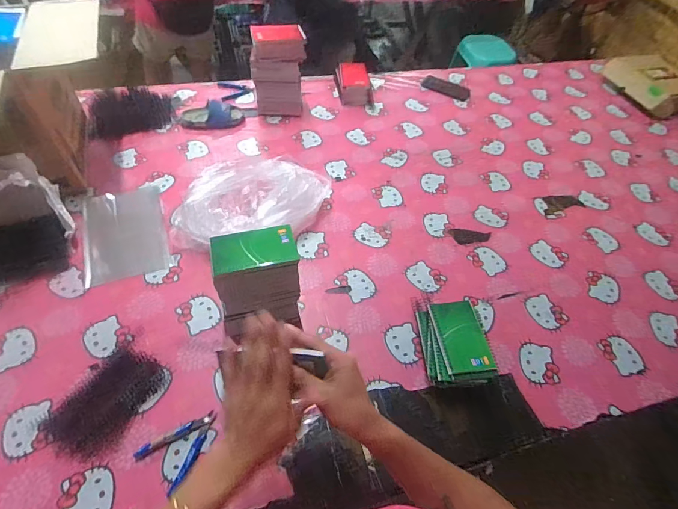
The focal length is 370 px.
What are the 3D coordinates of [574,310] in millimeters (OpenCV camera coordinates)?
(516, 123, 809)

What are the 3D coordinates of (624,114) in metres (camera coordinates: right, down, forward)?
(1.059, -0.519, 1.371)

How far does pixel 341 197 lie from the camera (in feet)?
3.148

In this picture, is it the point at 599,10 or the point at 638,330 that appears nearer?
the point at 638,330

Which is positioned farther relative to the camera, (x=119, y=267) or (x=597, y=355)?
(x=119, y=267)

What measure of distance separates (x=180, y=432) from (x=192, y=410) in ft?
0.116

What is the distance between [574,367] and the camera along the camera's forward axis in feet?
2.412

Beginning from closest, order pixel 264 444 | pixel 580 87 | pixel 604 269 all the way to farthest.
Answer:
pixel 264 444 → pixel 604 269 → pixel 580 87

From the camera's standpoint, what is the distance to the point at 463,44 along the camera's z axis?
7.929 feet

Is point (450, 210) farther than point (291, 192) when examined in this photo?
Yes

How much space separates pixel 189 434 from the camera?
1.967ft

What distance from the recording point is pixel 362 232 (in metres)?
0.892

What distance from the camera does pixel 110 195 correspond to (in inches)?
35.52

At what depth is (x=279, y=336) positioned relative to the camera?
0.408 m

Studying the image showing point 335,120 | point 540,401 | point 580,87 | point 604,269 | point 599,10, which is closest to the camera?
point 540,401

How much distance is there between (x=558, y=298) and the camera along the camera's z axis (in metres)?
0.822

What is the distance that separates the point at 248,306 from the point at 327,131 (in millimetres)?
717

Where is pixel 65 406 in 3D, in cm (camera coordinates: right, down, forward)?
(-45.3, 25.2, 61.2)

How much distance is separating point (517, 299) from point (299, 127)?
797mm

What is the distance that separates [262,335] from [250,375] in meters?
0.045

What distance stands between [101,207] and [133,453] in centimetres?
57.9

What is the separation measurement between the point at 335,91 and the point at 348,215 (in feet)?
1.872

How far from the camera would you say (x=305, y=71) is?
2.053 metres
